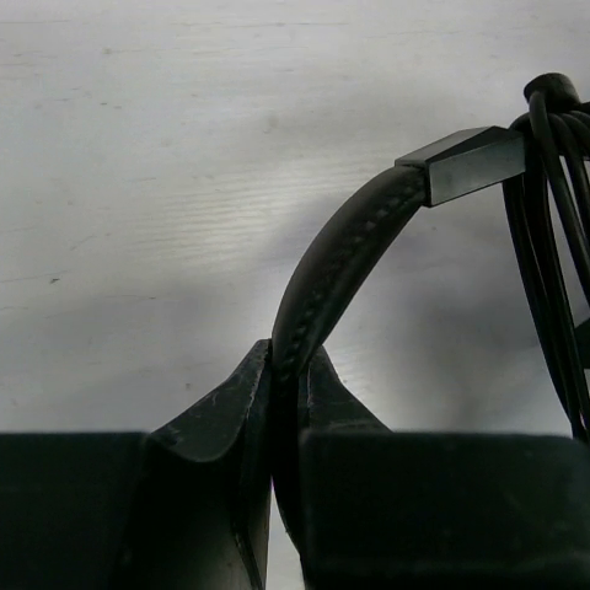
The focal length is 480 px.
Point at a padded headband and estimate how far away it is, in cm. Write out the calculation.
Location: (337, 263)
Endpoints: (271, 358), (407, 166)
Size in pixels = √((407 − 271)² + (358 − 166)²) = 235 px
Actual size ≈ 5.5 cm
Depth = focal length × actual size ÷ size in pixels = 480 × 5.5 ÷ 235 = 11.2 cm
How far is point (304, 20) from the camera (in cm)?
21.2
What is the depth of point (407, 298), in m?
0.229
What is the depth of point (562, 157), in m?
0.114
